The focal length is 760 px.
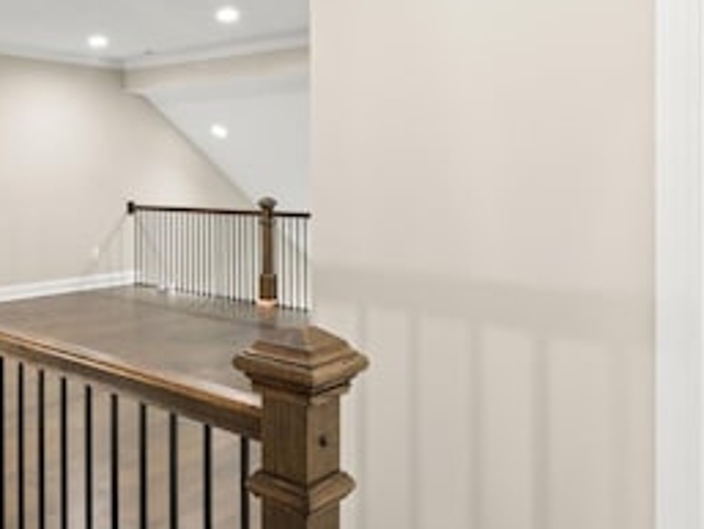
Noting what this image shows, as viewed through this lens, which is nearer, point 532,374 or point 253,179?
point 532,374

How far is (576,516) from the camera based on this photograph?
208cm

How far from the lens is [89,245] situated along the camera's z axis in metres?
7.60

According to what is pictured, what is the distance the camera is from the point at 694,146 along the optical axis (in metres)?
1.86

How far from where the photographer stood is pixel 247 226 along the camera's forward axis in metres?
7.98

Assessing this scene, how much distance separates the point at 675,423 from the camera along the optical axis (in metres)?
1.94

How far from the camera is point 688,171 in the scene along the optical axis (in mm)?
1870

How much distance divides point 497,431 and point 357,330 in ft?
1.56

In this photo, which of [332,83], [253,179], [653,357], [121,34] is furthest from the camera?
[253,179]

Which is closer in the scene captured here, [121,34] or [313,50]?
[313,50]

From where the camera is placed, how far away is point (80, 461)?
11.2 feet

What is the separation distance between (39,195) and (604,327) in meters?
6.30

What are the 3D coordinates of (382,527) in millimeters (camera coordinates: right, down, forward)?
(57, 752, 2388)

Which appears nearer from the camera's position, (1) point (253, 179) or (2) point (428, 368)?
(2) point (428, 368)

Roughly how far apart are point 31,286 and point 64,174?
118 cm

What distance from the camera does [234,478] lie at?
3471 mm

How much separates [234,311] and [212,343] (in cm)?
130

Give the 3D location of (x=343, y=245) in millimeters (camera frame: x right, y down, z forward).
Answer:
(-44, -66, 2396)

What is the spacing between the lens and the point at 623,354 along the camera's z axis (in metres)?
1.99

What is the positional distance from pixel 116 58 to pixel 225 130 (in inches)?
56.3

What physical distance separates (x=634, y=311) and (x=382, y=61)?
931 millimetres

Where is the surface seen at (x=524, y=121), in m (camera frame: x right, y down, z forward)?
(0.42, -0.37, 2.06)

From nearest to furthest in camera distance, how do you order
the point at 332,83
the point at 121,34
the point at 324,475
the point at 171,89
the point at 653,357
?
the point at 324,475, the point at 653,357, the point at 332,83, the point at 121,34, the point at 171,89
